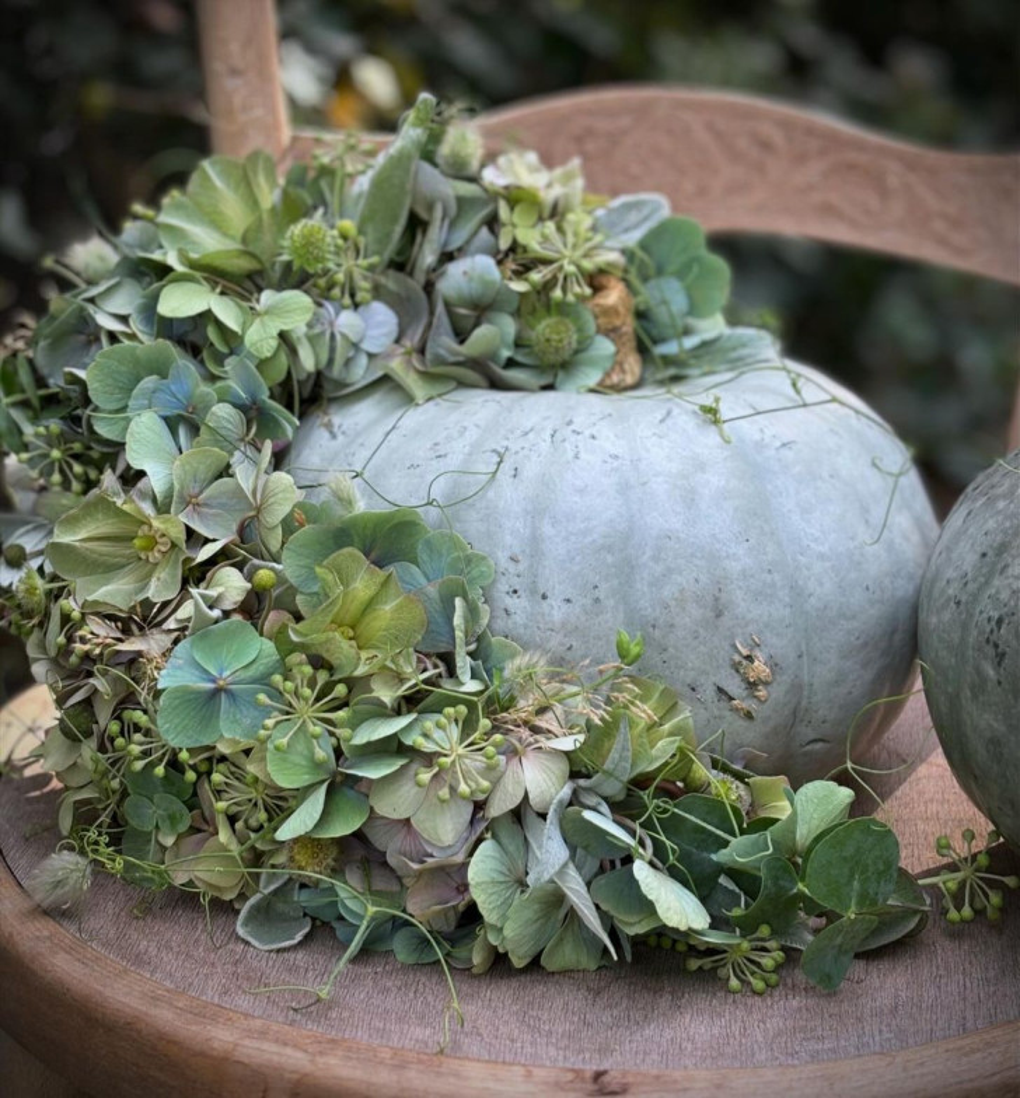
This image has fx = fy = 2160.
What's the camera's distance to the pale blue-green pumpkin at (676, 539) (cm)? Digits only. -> 82.0
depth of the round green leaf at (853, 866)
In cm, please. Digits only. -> 75.9
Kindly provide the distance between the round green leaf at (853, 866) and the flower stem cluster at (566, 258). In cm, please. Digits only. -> 27.8
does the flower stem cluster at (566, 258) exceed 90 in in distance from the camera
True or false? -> false
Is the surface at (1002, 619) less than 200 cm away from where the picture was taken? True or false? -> true
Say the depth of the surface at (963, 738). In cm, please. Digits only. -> 80.2
